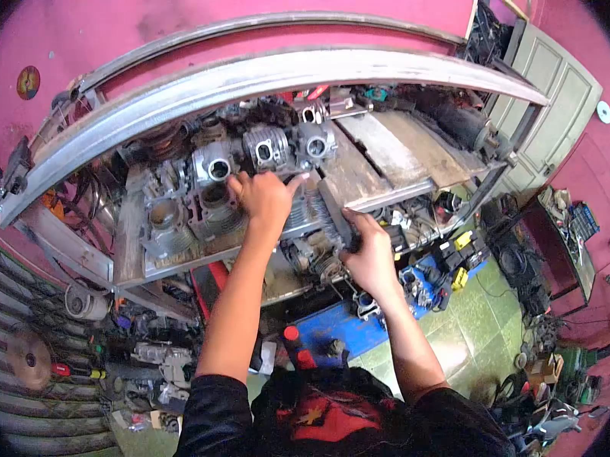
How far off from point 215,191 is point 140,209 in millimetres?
278

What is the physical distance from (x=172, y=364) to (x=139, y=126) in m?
1.22

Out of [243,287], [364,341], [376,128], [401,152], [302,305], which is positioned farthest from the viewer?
[302,305]

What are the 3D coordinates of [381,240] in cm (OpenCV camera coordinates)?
(11.9, 1.9, 35.4)

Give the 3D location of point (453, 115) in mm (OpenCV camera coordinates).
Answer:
(600, -455, 729)

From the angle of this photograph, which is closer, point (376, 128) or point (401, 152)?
point (401, 152)

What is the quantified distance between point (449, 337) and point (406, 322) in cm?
141.8

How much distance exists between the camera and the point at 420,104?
79.4 cm

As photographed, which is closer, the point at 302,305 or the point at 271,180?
the point at 271,180

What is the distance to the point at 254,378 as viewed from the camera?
1132mm

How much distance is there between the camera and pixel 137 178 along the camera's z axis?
60.2cm

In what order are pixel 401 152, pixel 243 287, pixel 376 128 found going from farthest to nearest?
pixel 376 128 → pixel 401 152 → pixel 243 287

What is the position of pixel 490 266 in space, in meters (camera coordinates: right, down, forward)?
(1.628, 0.327, 1.568)

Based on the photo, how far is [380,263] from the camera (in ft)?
1.14

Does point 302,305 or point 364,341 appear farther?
point 302,305

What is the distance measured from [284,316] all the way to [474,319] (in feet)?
4.79

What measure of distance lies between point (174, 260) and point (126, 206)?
28.7 centimetres

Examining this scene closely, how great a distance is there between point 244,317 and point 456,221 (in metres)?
1.32

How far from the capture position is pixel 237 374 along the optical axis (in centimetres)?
29.9

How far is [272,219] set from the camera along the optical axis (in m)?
0.40

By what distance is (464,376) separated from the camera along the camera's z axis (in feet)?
3.70

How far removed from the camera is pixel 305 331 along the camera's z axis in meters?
0.95

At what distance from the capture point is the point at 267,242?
1.265 ft
